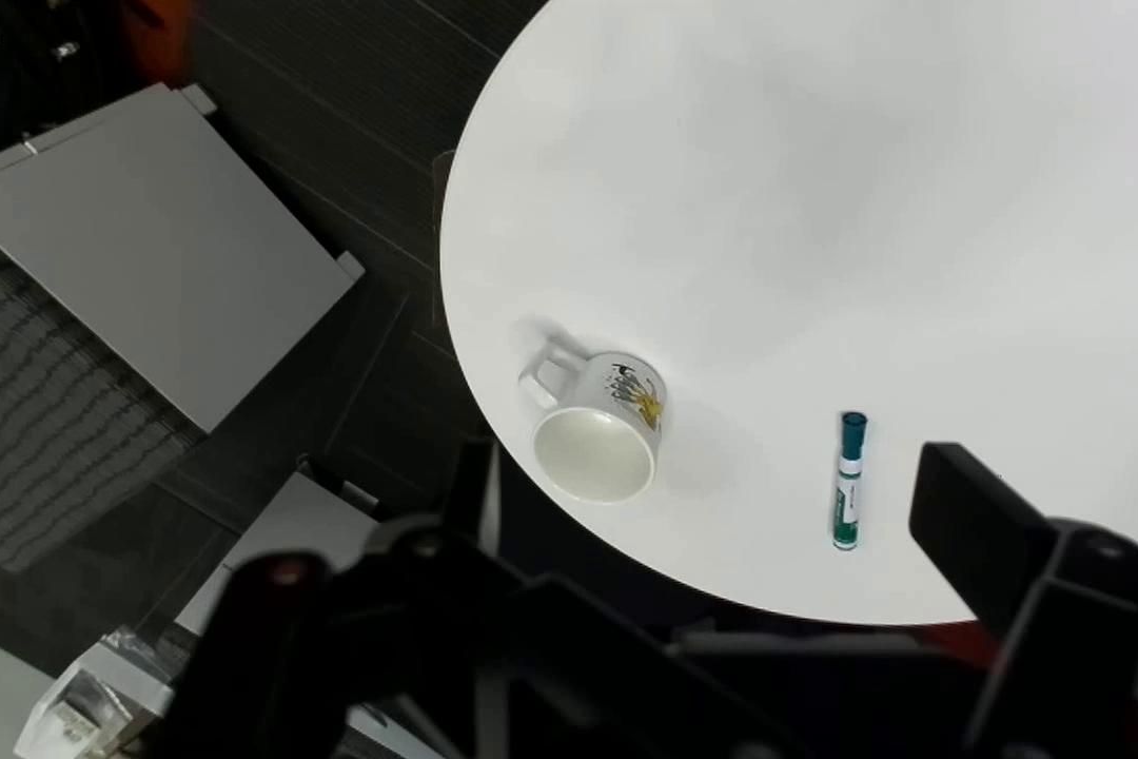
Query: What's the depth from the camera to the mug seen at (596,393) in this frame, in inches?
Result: 21.9 in.
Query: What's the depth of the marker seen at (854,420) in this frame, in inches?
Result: 22.7 in.
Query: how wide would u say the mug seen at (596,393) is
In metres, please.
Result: 0.087 m.
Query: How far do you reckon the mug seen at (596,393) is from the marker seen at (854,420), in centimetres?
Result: 19.4 cm.
